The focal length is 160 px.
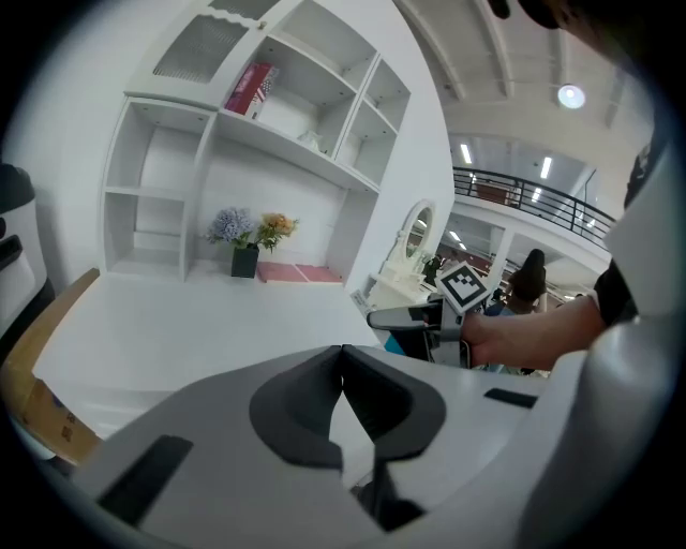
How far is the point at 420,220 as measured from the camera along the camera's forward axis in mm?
1569

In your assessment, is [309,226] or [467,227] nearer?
[309,226]

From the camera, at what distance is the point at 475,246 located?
166.68 inches

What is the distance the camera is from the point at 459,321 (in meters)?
0.182

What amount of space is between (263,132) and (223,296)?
522 millimetres

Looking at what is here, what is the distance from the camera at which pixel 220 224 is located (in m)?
0.395

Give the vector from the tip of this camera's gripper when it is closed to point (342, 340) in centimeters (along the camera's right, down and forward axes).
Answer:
(-0.4, 14.6, 33.7)

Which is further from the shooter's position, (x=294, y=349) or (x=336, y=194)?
(x=336, y=194)

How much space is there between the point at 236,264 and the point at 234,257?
0.025m

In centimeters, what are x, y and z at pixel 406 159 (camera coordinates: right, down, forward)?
(51.9, -89.0, 107.1)

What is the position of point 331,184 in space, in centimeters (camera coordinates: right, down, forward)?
(-5.0, -47.5, 81.8)

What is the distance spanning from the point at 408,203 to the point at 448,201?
110.3cm

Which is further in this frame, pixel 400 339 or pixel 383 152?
pixel 383 152

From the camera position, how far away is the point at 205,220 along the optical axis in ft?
1.743

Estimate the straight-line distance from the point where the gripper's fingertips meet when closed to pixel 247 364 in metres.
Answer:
0.279

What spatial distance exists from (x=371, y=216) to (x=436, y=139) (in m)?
1.417

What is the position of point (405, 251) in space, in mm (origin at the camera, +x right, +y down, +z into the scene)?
(636, -201, 1518)

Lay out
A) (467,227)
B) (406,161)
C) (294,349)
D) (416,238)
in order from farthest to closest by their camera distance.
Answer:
(467,227)
(416,238)
(406,161)
(294,349)

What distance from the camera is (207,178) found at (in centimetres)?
47.2

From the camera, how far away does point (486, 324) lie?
0.176m

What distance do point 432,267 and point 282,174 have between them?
83.09 inches

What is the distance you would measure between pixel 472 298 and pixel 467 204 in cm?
468.8

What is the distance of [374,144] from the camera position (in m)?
0.732

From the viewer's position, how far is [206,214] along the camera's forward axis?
527 millimetres

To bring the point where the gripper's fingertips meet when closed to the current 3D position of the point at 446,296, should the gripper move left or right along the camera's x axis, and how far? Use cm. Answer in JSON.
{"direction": "right", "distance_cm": 14.0}

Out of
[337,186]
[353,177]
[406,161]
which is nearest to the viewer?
[353,177]

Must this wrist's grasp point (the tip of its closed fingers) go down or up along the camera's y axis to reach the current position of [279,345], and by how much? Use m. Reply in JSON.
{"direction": "down", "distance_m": 0.120}
